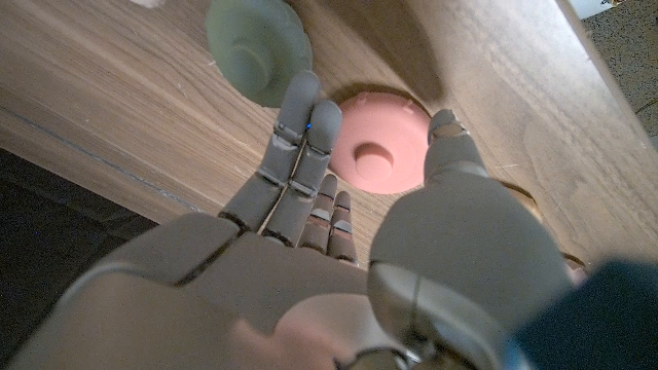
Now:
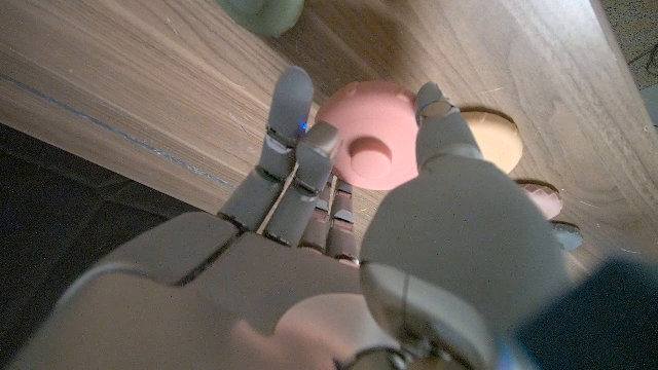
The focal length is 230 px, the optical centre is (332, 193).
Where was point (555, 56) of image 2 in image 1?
[575, 140]
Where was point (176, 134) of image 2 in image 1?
[182, 179]
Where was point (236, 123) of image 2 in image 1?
[241, 175]
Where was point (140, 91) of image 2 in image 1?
[150, 142]
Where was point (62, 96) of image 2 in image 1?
[78, 140]
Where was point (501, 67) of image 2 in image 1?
[515, 146]
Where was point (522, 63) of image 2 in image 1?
[539, 144]
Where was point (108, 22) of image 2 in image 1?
[124, 84]
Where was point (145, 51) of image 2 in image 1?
[156, 109]
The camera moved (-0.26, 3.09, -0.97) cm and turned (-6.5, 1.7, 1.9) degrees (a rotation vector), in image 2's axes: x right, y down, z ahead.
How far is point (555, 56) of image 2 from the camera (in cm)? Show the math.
Same point in image 1: (575, 140)
Lens distortion: small, but non-square pixels can throw off triangulation
Depth by eye ≈ 14.4 cm
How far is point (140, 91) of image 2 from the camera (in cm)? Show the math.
Same point in image 1: (150, 142)
Lens distortion: small, but non-square pixels can throw off triangulation
Depth by eye ≈ 27.6 cm
